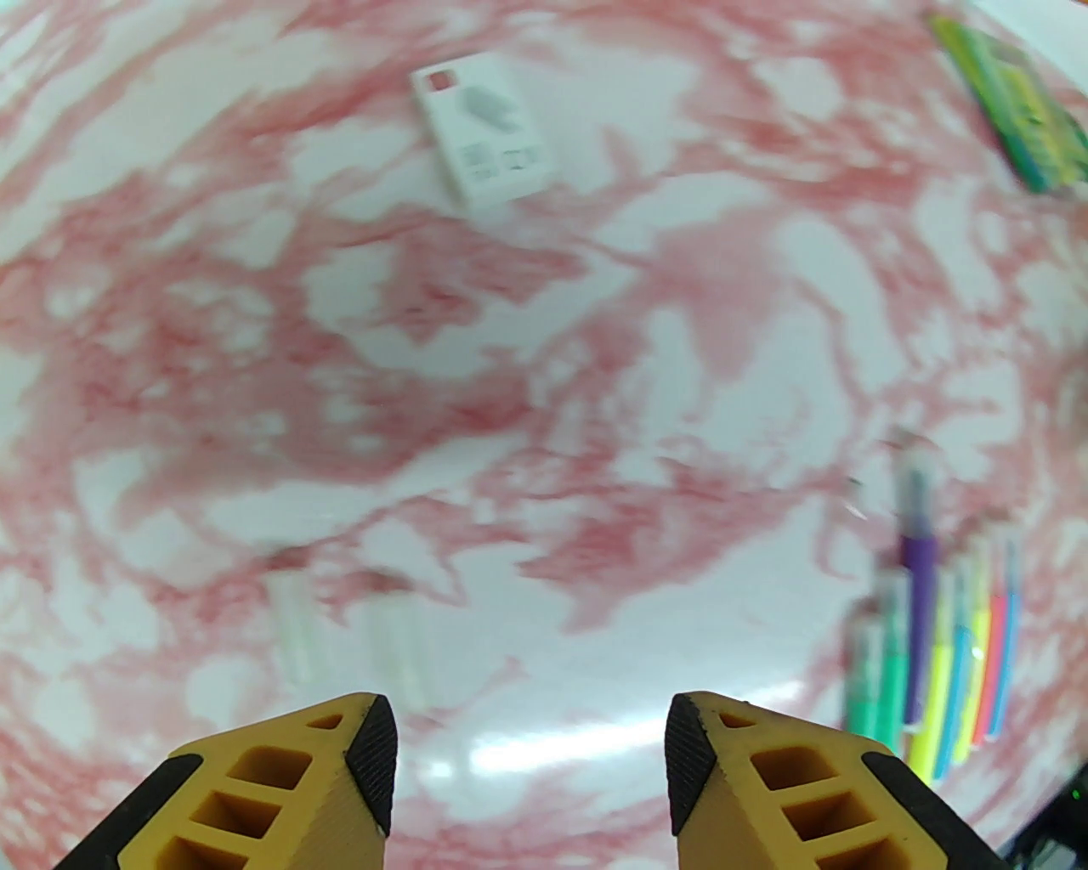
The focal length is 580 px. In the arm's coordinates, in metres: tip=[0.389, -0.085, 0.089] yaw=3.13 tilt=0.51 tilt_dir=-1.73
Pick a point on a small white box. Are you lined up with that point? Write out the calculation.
Small white box: at (484, 128)
Spot straight below the gripper: (474, 592)
Gap right in the image ≈ -0.001 m
Gap up in the image ≈ 0.146 m
Image right, in the arm's axes = (cos(yaw), sin(yaw)) = (cos(3.13), sin(3.13)) = (-1.000, 0.012)
Image up, in the arm's axes = (-sin(yaw), cos(yaw)) = (-0.012, -1.000)
Move = gap right × image right + gap up × image up = -0.001 × (-1.000, 0.012) + 0.146 × (-0.012, -1.000) = (-0.001, -0.146) m
Goal = tip + move = (0.389, -0.085) + (-0.001, -0.146) = (0.388, -0.231) m
Distance to move = √((-0.001)² + (-0.146)²) = 0.146 m
Lined up (within 0.02 m)? 0.146 ≥ 0.02, so no
